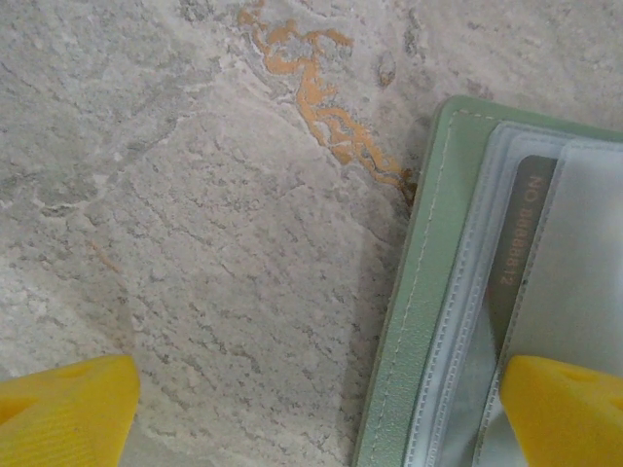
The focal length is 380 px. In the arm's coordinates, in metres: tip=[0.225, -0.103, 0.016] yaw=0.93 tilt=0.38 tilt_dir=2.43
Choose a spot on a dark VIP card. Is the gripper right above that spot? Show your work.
Dark VIP card: at (535, 170)
Going straight down, the gripper lands at: (321, 367)
Gap right in the picture ≈ 0.050 m
Gap up in the picture ≈ 0.050 m
Picture right, in the arm's axes = (cos(yaw), sin(yaw)) = (cos(0.93), sin(0.93)) = (0.598, 0.802)
Picture up, in the arm's axes = (-sin(yaw), cos(yaw)) = (-0.802, 0.598)
Move = gap right * picture right + gap up * picture up = 0.050 * (0.598, 0.802) + 0.050 * (-0.802, 0.598) = (-0.010, 0.070) m
New position = tip + move = (0.225, -0.103) + (-0.010, 0.070) = (0.215, -0.033) m
Distance to move = sqrt((-0.010)^2 + 0.070^2) = 0.071 m
Lined up (within 0.02 m)? 0.071 >= 0.02, so no
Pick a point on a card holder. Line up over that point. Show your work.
Card holder: at (568, 313)
Going straight down, the gripper lands at: (321, 367)
Gap right in the picture ≈ 0.061 m
Gap up in the picture ≈ 0.015 m
Picture right, in the arm's axes = (cos(yaw), sin(yaw)) = (cos(0.93), sin(0.93)) = (0.598, 0.802)
Picture up, in the arm's axes = (-sin(yaw), cos(yaw)) = (-0.802, 0.598)
Move = gap right * picture right + gap up * picture up = 0.061 * (0.598, 0.802) + 0.015 * (-0.802, 0.598) = (0.024, 0.058) m
New position = tip + move = (0.225, -0.103) + (0.024, 0.058) = (0.249, -0.045) m
Distance to move = sqrt(0.024^2 + 0.058^2) = 0.063 m
Lined up before the move (within 0.02 m)? 0.063 >= 0.02, so no
